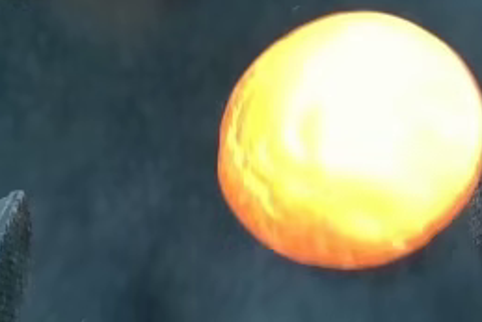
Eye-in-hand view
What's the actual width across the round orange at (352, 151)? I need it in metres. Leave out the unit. 0.07
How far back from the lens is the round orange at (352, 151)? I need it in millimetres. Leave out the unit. 153
